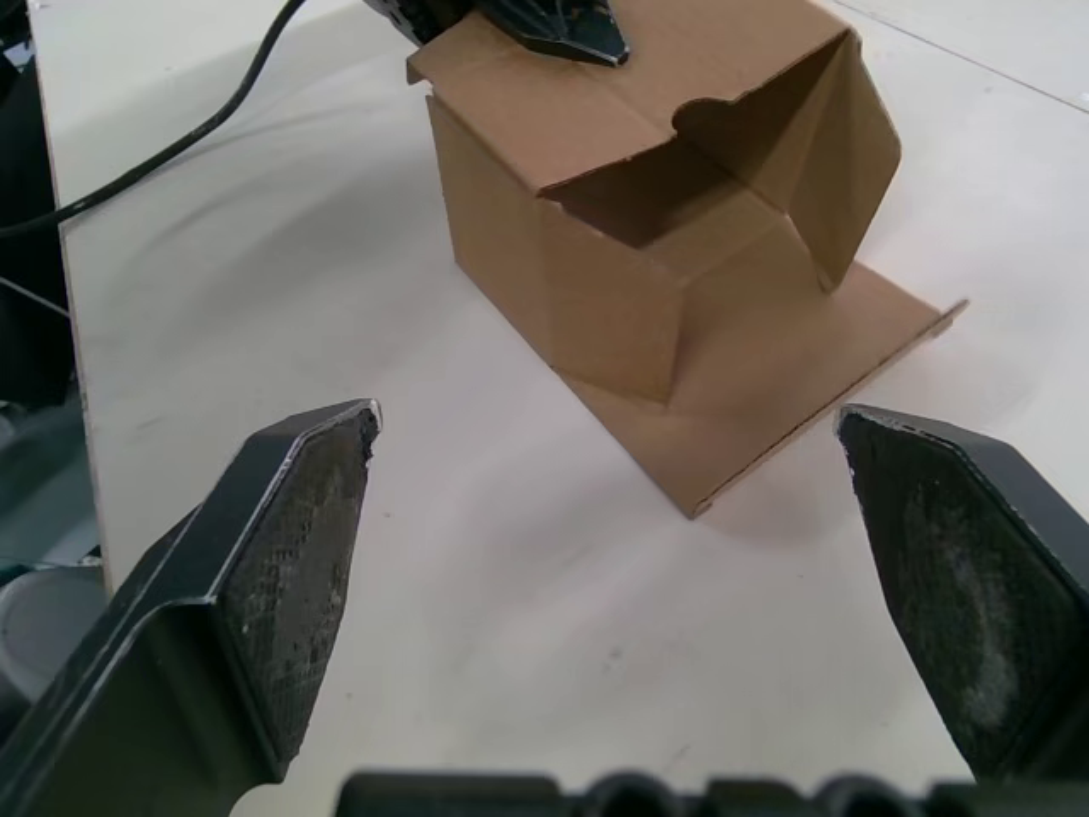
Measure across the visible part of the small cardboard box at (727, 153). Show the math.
Physical size ≈ 12.3 cm
Edges: (510, 319), (860, 52)
Apparent size = sqrt((860 - 510)^2 + (319 - 52)^2) = 440 px
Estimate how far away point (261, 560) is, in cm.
6.4
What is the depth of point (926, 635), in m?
0.08
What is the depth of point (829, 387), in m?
0.19
